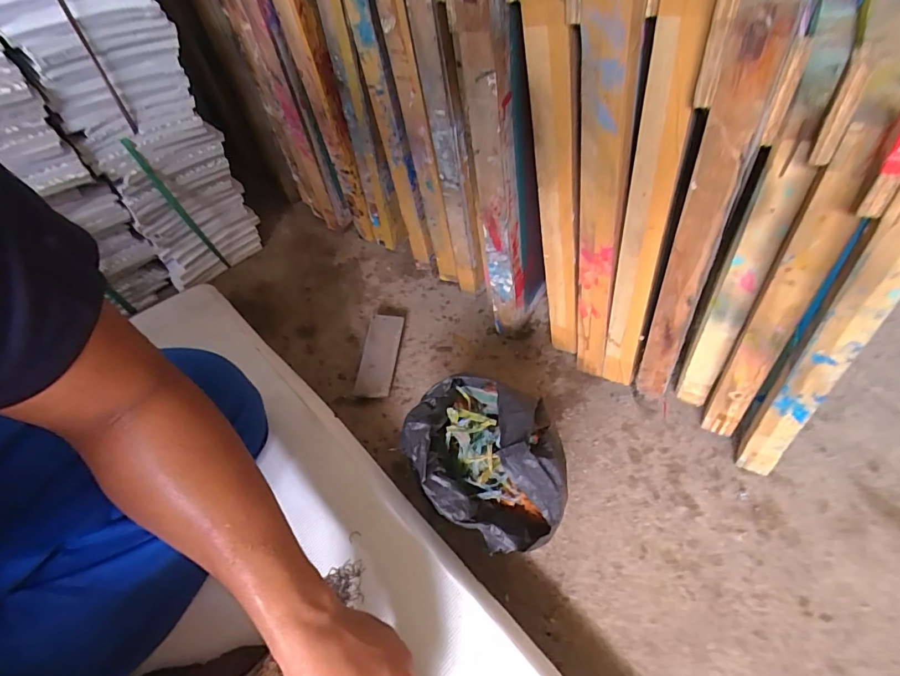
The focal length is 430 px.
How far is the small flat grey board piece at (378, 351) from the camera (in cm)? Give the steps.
Edge pixels: (389, 315), (370, 398)
Real size ≈ 12.9 cm
Size in the image = √((389 - 370)² + (398 - 315)²) = 85 px
Distance = focal length · real size / size in the image = 430 · 12.9 / 85 = 65.3 cm
